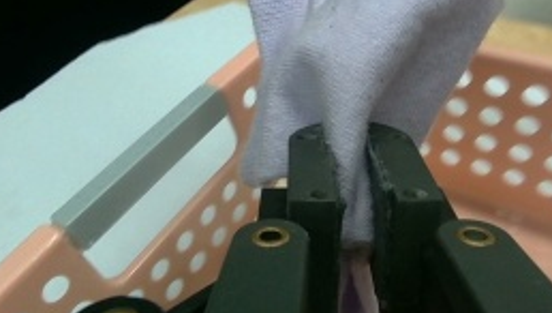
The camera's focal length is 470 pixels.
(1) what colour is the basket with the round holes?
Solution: peachy orange with a grey handle
(2) Kindly provide the distance between point 386,9 and point 22,187. [cm]
Solution: 29.7
(3) What distance is the lilac cloth near 377,22 from the camera at in cm?
Solution: 8.8
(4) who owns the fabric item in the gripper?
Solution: Can't tell who owns it from a photo.
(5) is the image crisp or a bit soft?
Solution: It's a bit soft and low-res, but the gripper and fabric are still easy to make out.
(6) Please estimate how far point 212,123 lies from the lilac cloth near 377,22. [cm]
Solution: 11.8
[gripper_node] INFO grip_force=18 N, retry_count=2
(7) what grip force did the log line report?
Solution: The log line reports a grip force of 18 N.
